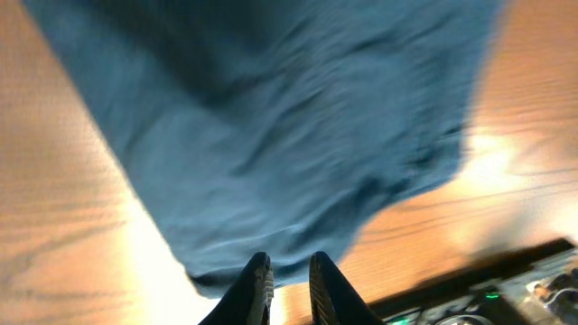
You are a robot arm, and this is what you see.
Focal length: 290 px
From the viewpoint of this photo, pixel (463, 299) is 38 cm away.
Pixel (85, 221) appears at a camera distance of 18 cm.
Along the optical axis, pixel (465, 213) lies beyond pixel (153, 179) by 15 cm.
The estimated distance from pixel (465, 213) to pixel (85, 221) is 36 cm.
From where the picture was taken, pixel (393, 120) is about 22 cm away.
